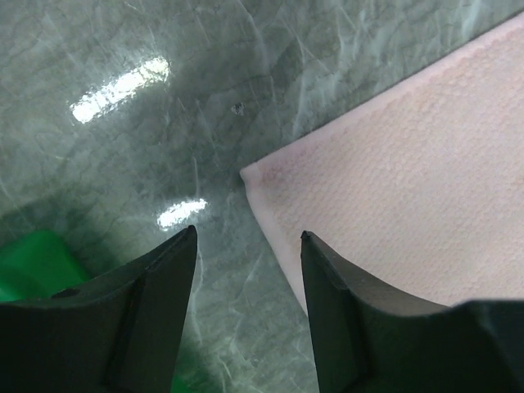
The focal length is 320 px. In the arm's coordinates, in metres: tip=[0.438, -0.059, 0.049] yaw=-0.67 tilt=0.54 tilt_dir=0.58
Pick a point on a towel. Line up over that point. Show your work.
Towel: at (408, 183)
Spot straight below the gripper: (239, 207)
Offset right in the picture ≈ 0.104 m
Offset up in the picture ≈ 0.009 m
Picture right, in the arm's axes = (cos(yaw), sin(yaw)) = (cos(-0.67), sin(-0.67)) = (0.784, -0.621)
Picture up, in the arm's axes = (-sin(yaw), cos(yaw)) = (0.621, 0.784)
Move = offset right × picture right + offset up × picture up = 0.104 × (0.784, -0.621) + 0.009 × (0.621, 0.784) = (0.087, -0.058) m
Goal = tip + move = (0.438, -0.059) + (0.087, -0.058) = (0.525, -0.117) m
Distance to move = √(0.087² + (-0.058)²) = 0.105 m
Lined up before moving (within 0.02 m)? 0.105 ≥ 0.02, so no
